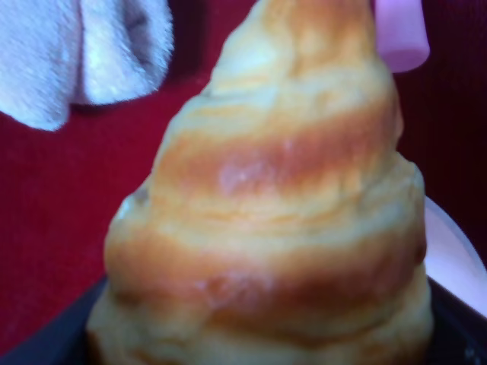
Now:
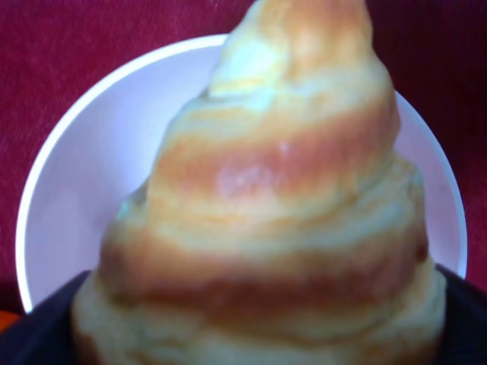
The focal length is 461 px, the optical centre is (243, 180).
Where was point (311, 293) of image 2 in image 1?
moved
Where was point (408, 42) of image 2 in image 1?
[436, 141]
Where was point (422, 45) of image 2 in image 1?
[449, 142]
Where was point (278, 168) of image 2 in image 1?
moved
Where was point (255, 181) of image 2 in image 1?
moved
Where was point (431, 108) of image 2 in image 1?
[465, 196]
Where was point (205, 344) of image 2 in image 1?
moved
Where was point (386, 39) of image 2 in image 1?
[416, 140]
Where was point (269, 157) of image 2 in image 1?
moved
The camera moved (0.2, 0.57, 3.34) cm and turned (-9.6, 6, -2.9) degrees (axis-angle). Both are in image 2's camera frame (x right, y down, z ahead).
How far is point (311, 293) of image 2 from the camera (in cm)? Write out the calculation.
Same point in image 1: it moved, so can't triangulate
Depth by eye ≈ 7.4 cm
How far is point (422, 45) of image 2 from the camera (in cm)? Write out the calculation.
Same point in image 1: (449, 142)
Lens distortion: small
Corrected for the turn = (449, 142) rotated by (9.6, -6, 2.9) degrees = (401, 75)
Shift in y = 75 − 45 = 30 px
Pixels from centre = 75 − 180 = -105 px
Depth = (focal length × move down − pixels from centre × move ahead) / shift = (461 × 0.57 − (-105) × 3.34) / 30 = (262.77 − (-350.7)) / 30 = 613.47 / 30 = 20.4 cm
